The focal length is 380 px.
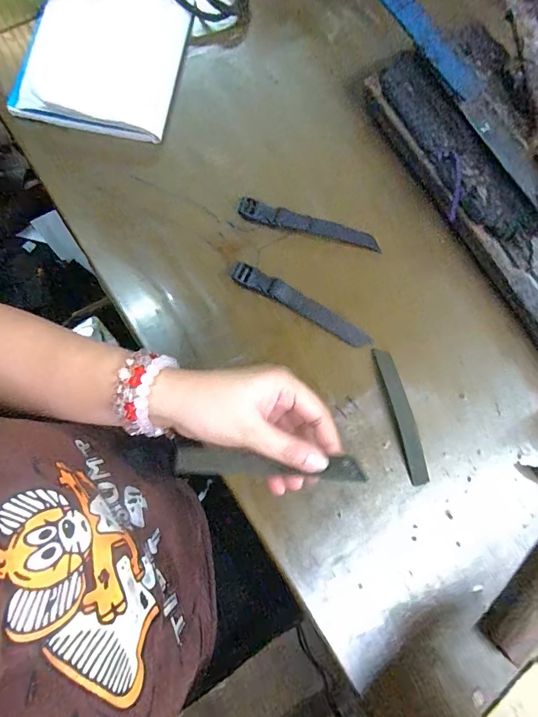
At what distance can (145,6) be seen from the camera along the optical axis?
412mm

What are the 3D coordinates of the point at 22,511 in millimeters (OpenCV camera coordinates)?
(-125, 78, 192)

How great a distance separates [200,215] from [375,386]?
245mm

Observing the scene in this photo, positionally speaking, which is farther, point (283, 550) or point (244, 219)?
point (244, 219)

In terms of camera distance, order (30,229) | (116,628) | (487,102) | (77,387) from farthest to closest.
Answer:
1. (30,229)
2. (487,102)
3. (77,387)
4. (116,628)

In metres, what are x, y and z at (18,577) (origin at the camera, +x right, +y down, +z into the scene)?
(-0.121, 0.106, 0.184)

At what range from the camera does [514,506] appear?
34.9cm

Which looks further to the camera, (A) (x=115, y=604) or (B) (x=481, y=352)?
(B) (x=481, y=352)

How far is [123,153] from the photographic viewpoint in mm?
399

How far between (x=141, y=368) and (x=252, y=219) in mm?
214

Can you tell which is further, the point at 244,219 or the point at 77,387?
the point at 244,219

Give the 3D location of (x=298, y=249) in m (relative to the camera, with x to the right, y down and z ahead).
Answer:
(0.030, -0.110, 0.384)

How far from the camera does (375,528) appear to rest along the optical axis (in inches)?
13.37

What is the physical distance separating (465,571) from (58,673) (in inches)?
12.46

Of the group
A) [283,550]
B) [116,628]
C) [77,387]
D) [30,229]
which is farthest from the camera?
[30,229]

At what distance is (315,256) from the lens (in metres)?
0.382

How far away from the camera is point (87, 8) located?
40.3 centimetres

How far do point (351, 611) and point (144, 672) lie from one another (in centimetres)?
18.3

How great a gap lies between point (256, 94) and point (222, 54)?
6.2 centimetres

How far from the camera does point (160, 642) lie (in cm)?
23.7

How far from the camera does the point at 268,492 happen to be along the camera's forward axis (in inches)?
13.19

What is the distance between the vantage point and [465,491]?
13.80 inches

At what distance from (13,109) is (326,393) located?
42.0 cm
